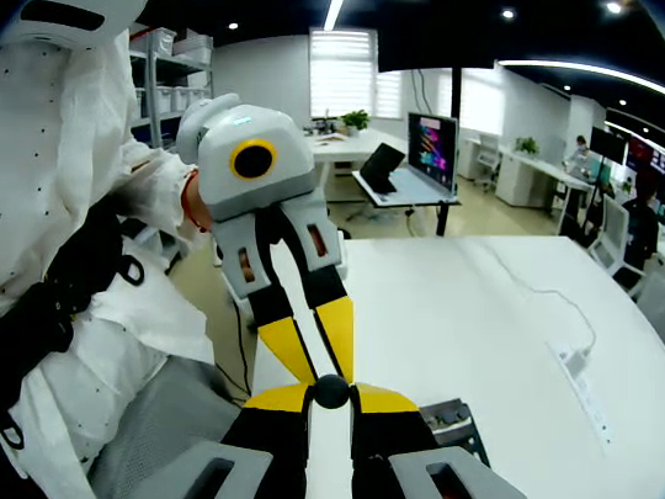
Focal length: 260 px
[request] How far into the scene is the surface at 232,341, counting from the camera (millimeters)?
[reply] ~1247 millimeters
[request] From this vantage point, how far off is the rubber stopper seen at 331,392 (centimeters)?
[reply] ~10.6 centimeters
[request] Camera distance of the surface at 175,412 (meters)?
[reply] ~0.218 meters
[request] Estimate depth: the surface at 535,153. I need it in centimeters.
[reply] ~296.3 centimeters
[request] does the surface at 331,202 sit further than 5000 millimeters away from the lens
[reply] no
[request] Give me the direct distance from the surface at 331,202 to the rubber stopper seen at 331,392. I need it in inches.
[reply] ~114.4 inches
